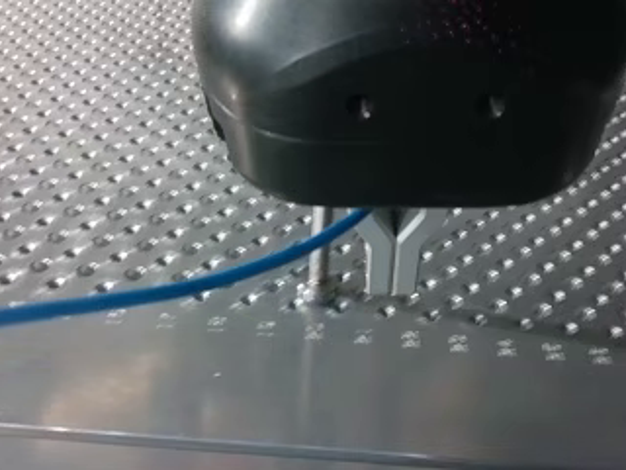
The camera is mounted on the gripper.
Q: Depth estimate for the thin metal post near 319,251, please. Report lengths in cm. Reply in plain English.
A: Seen from the camera, the thin metal post near 319,251 lies at a depth of 24 cm.
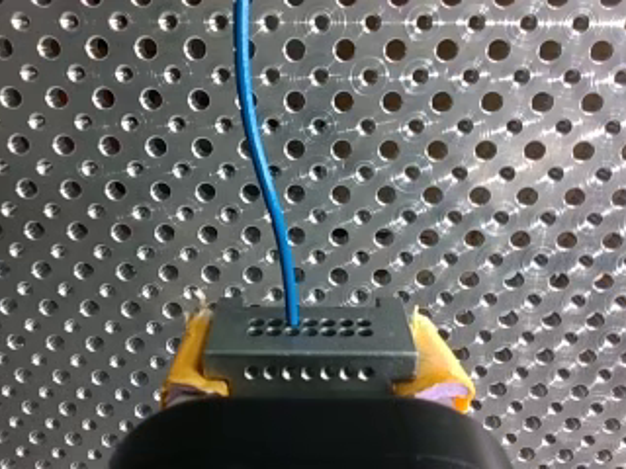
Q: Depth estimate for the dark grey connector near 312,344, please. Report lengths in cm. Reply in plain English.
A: Seen from the camera, the dark grey connector near 312,344 lies at a depth of 11 cm.
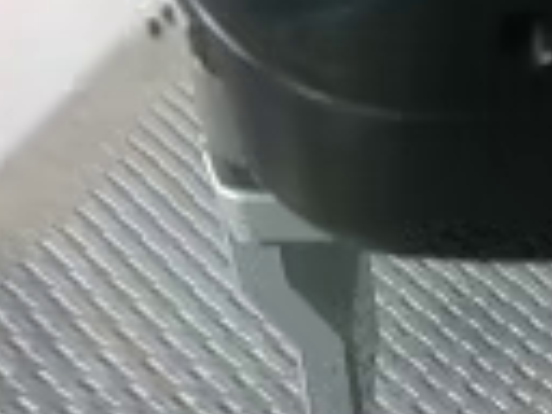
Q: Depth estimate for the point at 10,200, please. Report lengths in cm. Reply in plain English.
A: Seen from the camera, the point at 10,200 lies at a depth of 72 cm.
